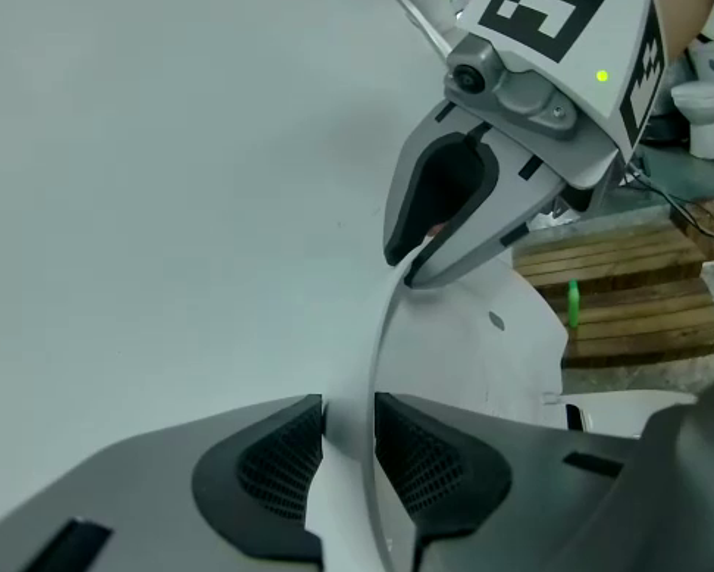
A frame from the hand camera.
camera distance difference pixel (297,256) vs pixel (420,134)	57 mm
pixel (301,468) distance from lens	82 mm
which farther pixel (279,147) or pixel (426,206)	Pixel (279,147)
